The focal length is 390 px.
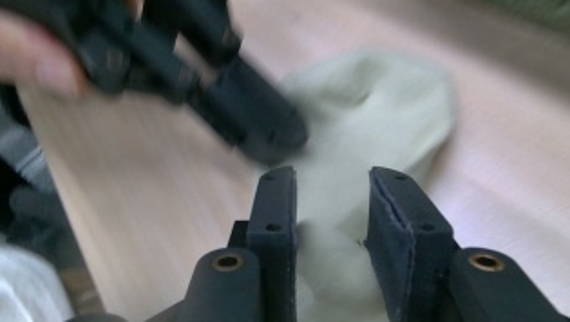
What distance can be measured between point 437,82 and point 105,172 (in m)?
0.16

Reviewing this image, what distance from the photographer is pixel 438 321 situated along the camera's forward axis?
7.4cm

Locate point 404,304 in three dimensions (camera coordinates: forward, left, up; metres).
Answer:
(0.075, -0.023, -0.028)

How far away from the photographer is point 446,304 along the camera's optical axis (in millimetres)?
72

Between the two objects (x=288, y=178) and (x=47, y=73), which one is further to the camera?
(x=47, y=73)

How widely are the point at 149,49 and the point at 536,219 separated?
0.440 ft

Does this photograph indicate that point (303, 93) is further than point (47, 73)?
Yes

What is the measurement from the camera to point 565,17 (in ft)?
0.46

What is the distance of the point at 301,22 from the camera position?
0.20m

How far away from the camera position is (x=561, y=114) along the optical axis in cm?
13.2

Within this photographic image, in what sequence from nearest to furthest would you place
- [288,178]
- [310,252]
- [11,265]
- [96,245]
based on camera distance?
[288,178] < [310,252] < [96,245] < [11,265]

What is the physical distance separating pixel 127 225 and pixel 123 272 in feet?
0.07

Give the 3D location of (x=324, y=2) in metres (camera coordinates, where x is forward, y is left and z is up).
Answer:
(0.203, -0.021, 0.081)

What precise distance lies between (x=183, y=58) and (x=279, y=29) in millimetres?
84

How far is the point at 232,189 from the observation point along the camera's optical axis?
165 millimetres

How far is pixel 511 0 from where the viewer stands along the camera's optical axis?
0.15 m

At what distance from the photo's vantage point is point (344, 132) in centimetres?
15.5

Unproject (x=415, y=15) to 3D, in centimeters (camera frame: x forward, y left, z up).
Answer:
(17.8, -5.9, 6.6)

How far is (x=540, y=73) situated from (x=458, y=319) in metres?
0.12

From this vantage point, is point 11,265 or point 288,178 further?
point 11,265

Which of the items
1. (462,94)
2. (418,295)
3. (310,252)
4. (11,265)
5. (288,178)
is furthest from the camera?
(11,265)

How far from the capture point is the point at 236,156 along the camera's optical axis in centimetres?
17.2

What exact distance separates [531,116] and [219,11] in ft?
0.39
